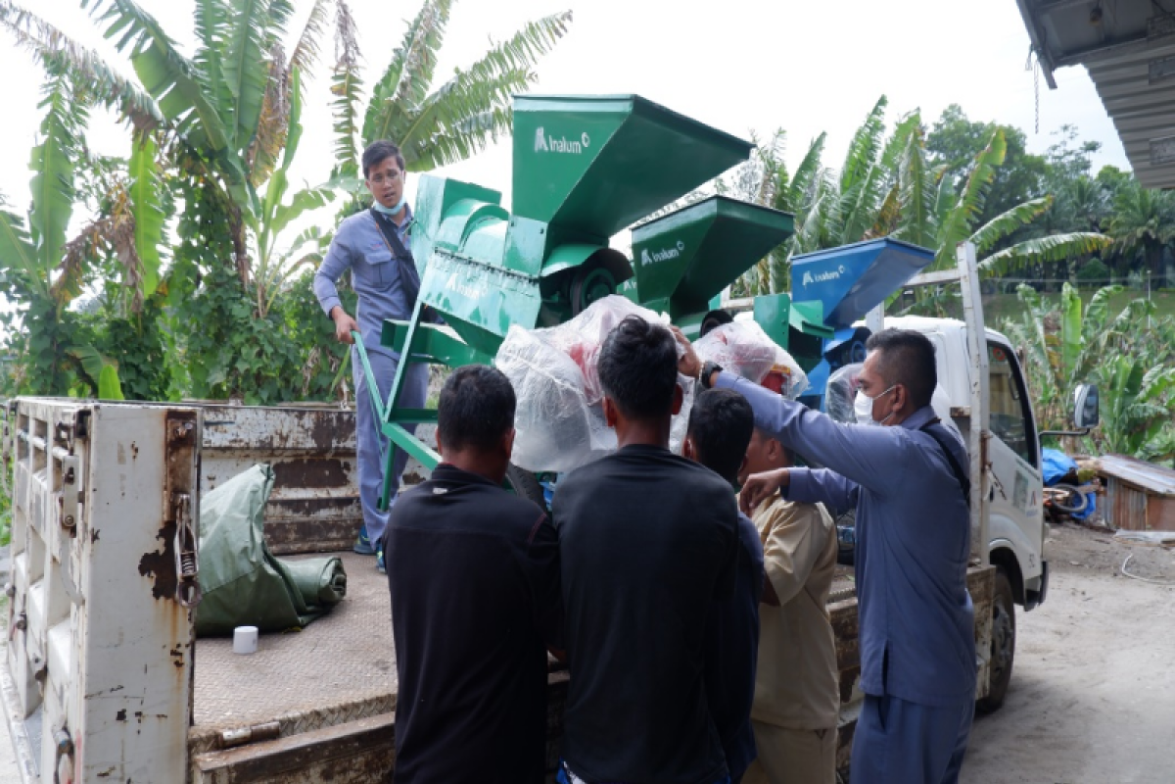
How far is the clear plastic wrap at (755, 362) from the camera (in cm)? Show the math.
Endpoints: (696, 339), (806, 387)
Physical size ≈ 35.5 cm
Size in pixels = √((806 - 696)² + (387 - 339)²) = 120 px
Focal length ≈ 850 px
Distance = focal length · physical size / size in pixels = 850 · 35.5 / 120 = 251.5 cm
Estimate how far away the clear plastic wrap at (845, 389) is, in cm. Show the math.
Endpoints: (847, 364), (841, 422)
Physical size ≈ 24.9 cm
Size in pixels = √((847 - 841)² + (422 - 364)²) = 58 px
Distance = focal length · physical size / size in pixels = 850 · 24.9 / 58 = 364.9 cm
